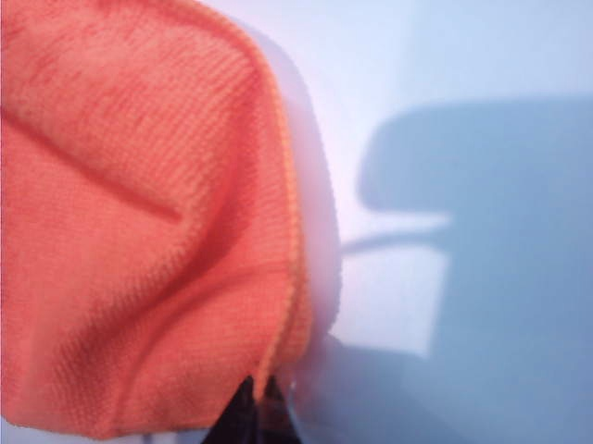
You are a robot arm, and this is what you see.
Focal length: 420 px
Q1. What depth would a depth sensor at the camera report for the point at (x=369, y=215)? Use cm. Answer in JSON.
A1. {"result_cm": 11.0}

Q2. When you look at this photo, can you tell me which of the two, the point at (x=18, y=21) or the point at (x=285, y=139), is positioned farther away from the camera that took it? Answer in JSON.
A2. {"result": "point at (x=18, y=21)"}

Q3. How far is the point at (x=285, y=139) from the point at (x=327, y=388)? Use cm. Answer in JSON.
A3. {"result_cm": 6.8}

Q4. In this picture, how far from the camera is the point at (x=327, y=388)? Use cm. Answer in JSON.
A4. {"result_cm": 11.7}

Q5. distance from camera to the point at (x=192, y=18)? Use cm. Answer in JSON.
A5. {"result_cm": 11.1}

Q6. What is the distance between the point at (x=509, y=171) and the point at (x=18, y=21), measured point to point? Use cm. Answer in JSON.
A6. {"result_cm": 14.5}

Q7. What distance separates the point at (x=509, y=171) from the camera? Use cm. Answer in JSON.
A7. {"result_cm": 9.9}

